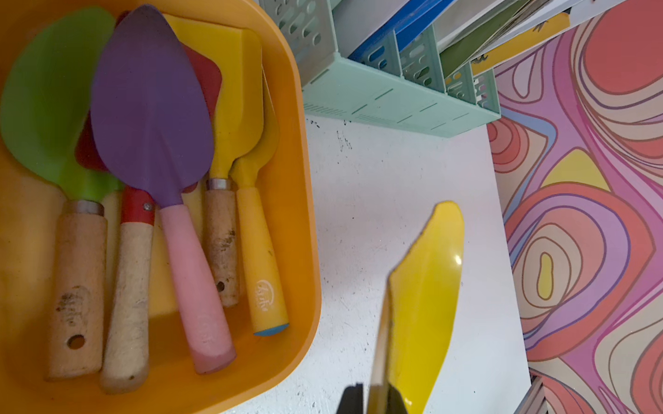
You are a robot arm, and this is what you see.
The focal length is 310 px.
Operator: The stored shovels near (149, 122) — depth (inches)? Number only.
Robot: 8.1
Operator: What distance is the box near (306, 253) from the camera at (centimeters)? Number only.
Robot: 23.0
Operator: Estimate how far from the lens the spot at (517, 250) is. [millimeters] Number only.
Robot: 653
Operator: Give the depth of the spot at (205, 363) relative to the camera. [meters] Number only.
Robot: 0.200
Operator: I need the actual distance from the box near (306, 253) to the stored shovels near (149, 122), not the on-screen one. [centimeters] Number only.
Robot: 12.2
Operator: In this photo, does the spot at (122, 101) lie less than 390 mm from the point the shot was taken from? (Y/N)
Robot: Y
